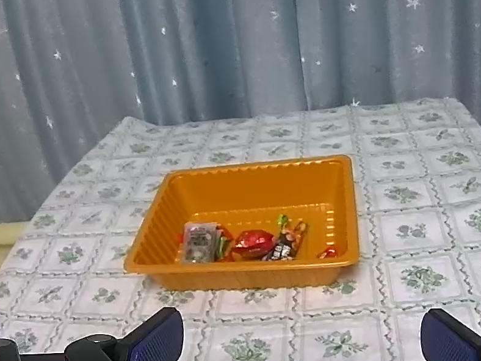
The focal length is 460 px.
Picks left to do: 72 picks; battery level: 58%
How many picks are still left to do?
There are 72 picks left to do.
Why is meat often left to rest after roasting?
Resting helps the meat keep its juices when it is cut.
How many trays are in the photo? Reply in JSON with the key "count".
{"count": 1}
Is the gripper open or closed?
It is open.
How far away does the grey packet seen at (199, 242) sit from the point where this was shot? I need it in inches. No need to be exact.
Approx. 22 inches.
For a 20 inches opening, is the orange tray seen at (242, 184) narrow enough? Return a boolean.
True
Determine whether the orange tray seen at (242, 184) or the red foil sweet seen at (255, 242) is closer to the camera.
The red foil sweet.
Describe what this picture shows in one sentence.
An orange plastic tray holding a few small wrapped items sits on a white floral cloth in front of a blue-grey curtain with stars.
